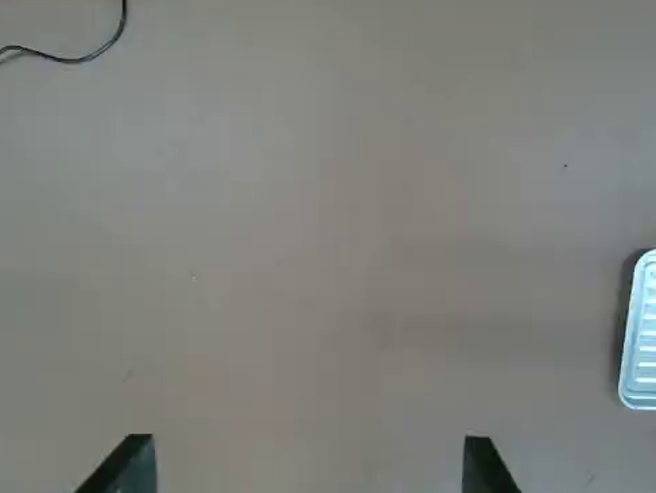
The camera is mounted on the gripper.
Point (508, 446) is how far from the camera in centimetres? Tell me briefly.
Looking through the camera, point (508, 446) is about 63.7 cm away.
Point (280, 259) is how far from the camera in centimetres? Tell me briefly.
Looking through the camera, point (280, 259) is about 61.7 cm away.
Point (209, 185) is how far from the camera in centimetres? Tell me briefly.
Looking through the camera, point (209, 185) is about 61.0 cm away.
